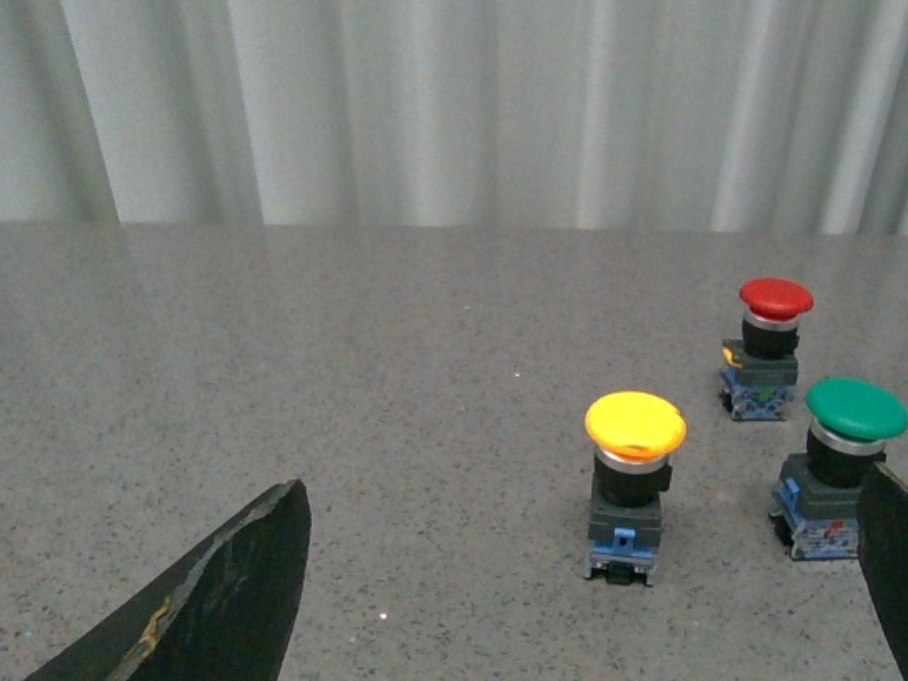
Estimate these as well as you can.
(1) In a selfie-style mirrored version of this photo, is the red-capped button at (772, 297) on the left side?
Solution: yes
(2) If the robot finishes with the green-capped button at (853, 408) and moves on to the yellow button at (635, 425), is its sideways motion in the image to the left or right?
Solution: left
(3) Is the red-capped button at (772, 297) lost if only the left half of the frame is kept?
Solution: yes
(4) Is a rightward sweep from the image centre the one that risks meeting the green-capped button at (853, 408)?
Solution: yes
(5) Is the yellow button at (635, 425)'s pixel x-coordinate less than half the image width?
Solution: no
